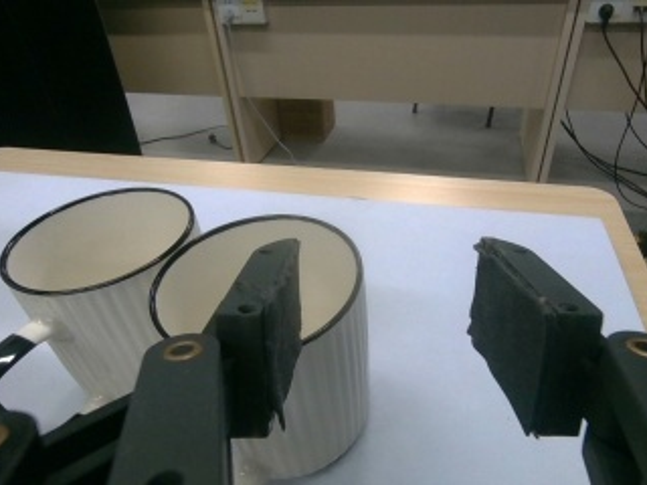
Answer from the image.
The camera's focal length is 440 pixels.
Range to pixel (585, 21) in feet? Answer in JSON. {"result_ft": 4.1}
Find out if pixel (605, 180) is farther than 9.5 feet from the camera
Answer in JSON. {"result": false}
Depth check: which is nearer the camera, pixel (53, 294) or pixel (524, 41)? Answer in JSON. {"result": "pixel (53, 294)"}
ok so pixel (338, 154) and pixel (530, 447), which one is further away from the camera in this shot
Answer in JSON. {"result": "pixel (338, 154)"}
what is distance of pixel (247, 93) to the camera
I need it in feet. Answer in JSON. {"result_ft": 5.7}
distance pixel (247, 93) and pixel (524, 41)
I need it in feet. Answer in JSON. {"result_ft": 3.3}
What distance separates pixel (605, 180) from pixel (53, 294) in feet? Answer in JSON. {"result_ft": 6.3}
